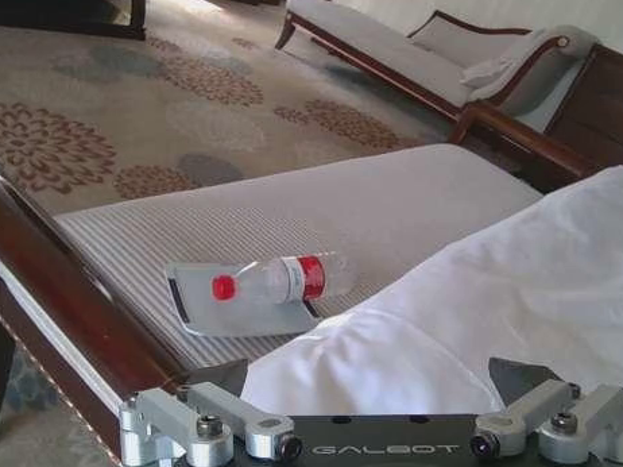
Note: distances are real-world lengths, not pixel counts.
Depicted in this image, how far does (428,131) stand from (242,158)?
162.1 cm

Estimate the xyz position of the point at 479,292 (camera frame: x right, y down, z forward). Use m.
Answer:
(0.176, 0.062, 0.548)

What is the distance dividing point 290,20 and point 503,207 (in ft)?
8.985

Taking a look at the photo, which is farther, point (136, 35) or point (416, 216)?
point (136, 35)

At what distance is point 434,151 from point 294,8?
2396 millimetres

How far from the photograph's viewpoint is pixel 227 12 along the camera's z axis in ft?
13.561

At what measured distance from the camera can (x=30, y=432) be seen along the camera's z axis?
0.959 m

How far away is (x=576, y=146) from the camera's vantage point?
115.72 inches

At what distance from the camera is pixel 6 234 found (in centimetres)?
49.1

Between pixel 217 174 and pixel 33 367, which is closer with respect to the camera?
pixel 33 367

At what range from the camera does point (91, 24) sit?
2704 mm

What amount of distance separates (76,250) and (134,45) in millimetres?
2603

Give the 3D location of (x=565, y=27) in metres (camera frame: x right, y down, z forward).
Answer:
(1.312, -1.062, 2.688)

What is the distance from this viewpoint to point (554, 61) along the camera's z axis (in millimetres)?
2805

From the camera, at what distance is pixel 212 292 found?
703mm

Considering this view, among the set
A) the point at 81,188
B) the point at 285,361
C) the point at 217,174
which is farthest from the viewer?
the point at 217,174

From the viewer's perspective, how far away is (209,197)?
3.104ft

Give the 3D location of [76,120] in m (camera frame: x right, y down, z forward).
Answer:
(-0.840, -0.402, 1.957)

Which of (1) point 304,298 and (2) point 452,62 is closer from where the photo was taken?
(1) point 304,298

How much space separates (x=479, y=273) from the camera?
592 mm

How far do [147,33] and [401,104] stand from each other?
1.685 metres

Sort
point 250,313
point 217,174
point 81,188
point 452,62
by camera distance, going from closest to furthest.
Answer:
point 250,313
point 81,188
point 217,174
point 452,62

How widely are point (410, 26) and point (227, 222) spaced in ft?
11.400
